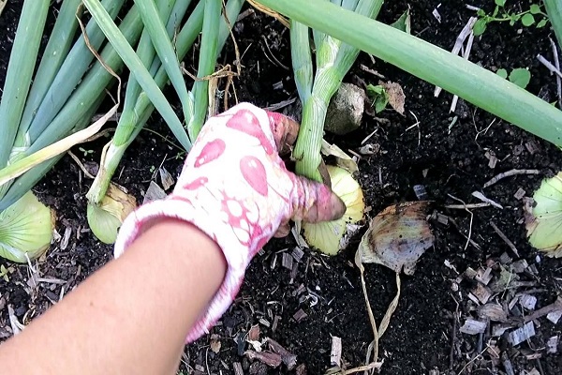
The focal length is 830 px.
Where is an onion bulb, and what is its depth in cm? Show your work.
Position in the image: (343, 225)
Edge pixels: (323, 252), (352, 177)
Apparent size = sqrt((352 - 323)^2 + (252 - 177)^2) = 80 px
Physical size: about 6.8 cm
Depth = focal length * physical size / apparent size = 830 * 6.8 / 80 = 70.5 cm
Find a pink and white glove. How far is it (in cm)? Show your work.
Position in the image: (237, 195)
Edge pixels: (186, 341), (291, 120)
Apparent size = sqrt((291 - 186)^2 + (341 - 120)^2) = 245 px
Physical size: about 18.0 cm
Depth = focal length * physical size / apparent size = 830 * 18.0 / 245 = 61.0 cm
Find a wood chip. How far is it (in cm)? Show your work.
Position in the image: (265, 358)
Edge pixels: (244, 352), (282, 362)
Apparent size = sqrt((282 - 244)^2 + (362 - 352)^2) = 39 px
Physical size: about 3.5 cm
Depth = focal length * physical size / apparent size = 830 * 3.5 / 39 = 74.5 cm
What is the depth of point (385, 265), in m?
0.729
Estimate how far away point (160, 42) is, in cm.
64.1
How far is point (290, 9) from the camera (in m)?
0.554
